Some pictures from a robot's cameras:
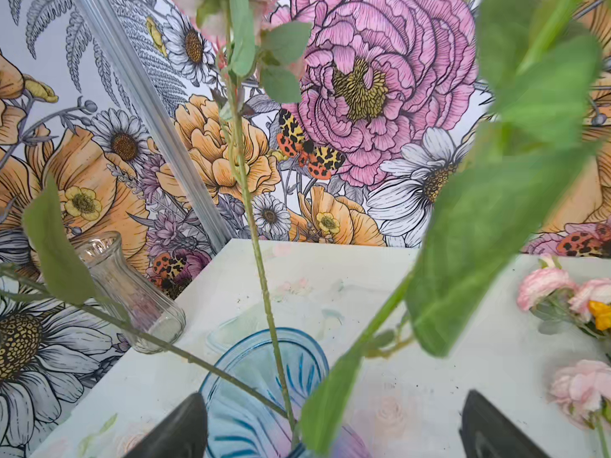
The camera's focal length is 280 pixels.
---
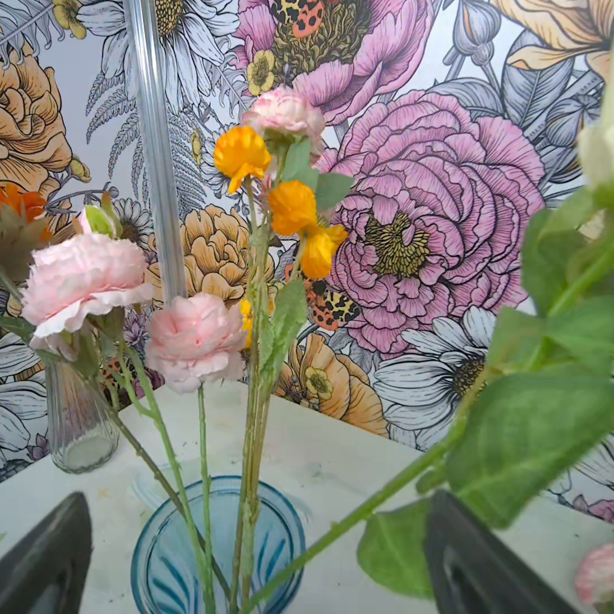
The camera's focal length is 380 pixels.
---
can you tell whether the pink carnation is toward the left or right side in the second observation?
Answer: left
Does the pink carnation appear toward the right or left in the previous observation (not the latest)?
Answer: right
